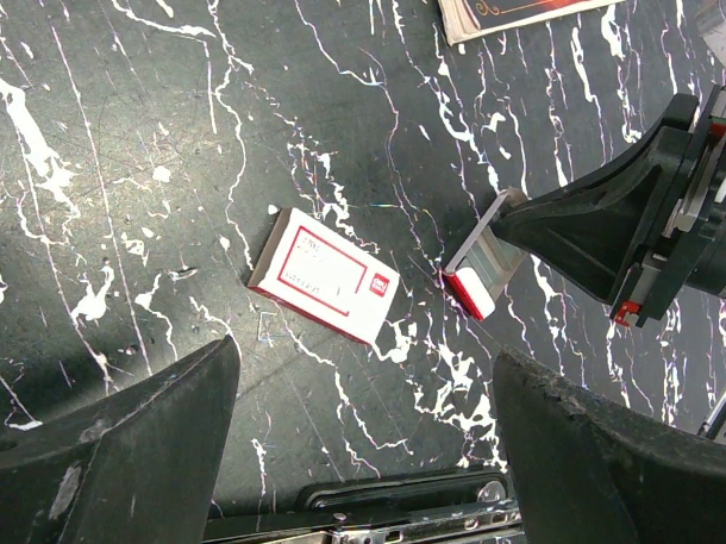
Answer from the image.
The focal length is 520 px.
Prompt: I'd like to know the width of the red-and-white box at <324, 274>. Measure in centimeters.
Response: 4.0 cm

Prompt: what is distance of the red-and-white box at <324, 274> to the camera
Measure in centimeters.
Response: 23.5 cm

